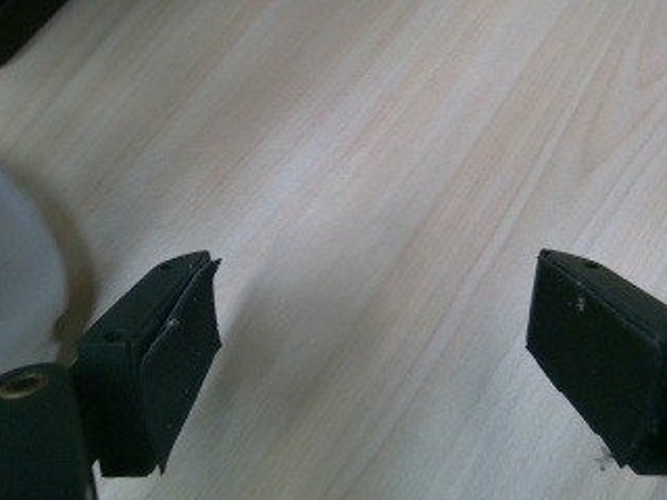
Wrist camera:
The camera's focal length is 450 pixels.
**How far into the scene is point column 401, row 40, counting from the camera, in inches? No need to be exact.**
It's roughly 6 inches from the lens.

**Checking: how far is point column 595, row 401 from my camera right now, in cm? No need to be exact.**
8 centimetres.

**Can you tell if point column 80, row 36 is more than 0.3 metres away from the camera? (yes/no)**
no

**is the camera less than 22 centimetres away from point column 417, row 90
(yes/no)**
yes

